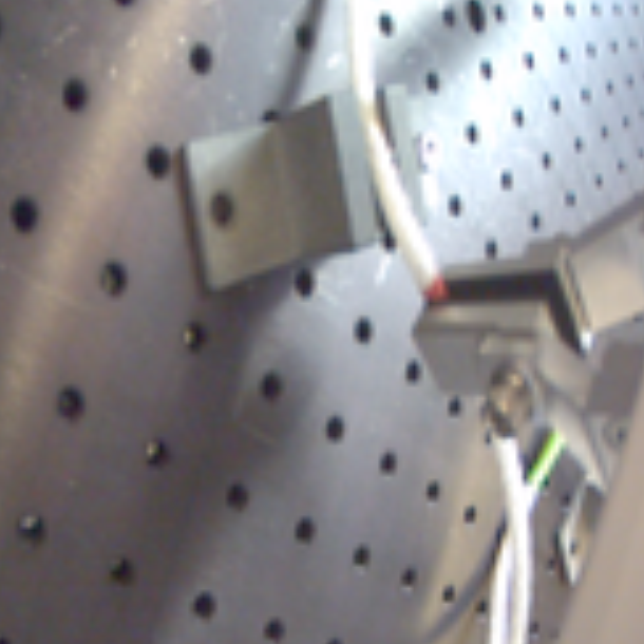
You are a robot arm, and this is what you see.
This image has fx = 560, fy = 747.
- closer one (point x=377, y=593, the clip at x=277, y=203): clip at x=277, y=203
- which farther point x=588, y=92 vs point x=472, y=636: point x=588, y=92
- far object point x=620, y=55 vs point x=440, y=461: point x=620, y=55
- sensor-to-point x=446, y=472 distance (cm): 19.1
